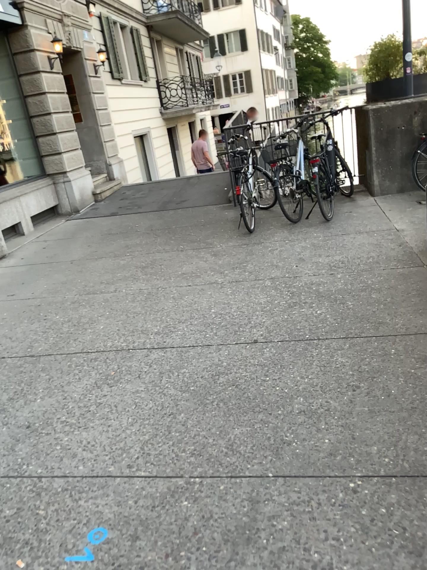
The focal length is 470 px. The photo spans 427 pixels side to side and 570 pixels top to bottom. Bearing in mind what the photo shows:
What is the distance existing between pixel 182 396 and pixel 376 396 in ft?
3.22

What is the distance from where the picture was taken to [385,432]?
2053mm

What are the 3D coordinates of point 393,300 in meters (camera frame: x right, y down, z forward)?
(1.22, 0.12, 3.23)

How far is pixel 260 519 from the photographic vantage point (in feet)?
5.63

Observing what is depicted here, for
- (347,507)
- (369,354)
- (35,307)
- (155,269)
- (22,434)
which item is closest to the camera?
(347,507)

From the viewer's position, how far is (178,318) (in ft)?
11.4

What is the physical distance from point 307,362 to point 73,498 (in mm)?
1384

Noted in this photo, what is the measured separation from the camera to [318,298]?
3.45 m

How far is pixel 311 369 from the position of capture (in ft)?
8.48

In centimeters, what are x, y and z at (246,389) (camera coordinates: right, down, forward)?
(17, 56, 250)

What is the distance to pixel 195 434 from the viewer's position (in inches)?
87.2

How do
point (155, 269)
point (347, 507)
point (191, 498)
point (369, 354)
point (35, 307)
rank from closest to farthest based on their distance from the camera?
point (347, 507)
point (191, 498)
point (369, 354)
point (35, 307)
point (155, 269)

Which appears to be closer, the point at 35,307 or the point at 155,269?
the point at 35,307

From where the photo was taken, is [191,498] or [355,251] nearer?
[191,498]

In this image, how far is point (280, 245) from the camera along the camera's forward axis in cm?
484

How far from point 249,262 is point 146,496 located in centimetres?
283

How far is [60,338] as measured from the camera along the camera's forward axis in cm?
345

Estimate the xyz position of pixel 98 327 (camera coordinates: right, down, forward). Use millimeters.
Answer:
(-873, 329, 3545)

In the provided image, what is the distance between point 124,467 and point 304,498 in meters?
0.79

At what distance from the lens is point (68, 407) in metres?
2.56

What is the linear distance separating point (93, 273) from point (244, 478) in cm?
333

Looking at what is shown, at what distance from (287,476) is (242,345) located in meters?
1.14
